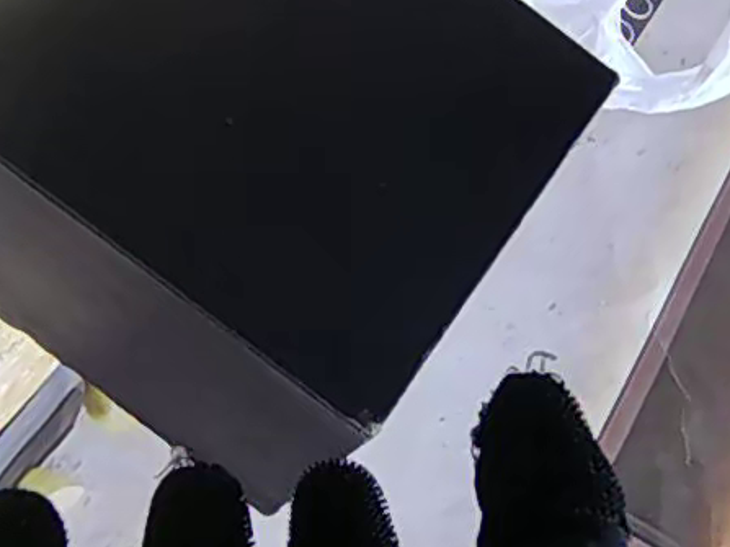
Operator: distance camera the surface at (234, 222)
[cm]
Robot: It's 22.4 cm away.
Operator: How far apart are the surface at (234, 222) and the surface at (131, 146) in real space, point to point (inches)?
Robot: approx 1.2 in
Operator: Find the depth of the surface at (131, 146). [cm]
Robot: Roughly 22.5 cm.
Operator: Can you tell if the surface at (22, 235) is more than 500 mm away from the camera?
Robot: nope
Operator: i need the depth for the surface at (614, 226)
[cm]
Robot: Its depth is about 71.9 cm.
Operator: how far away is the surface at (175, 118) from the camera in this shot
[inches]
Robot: It's 9.1 in away.
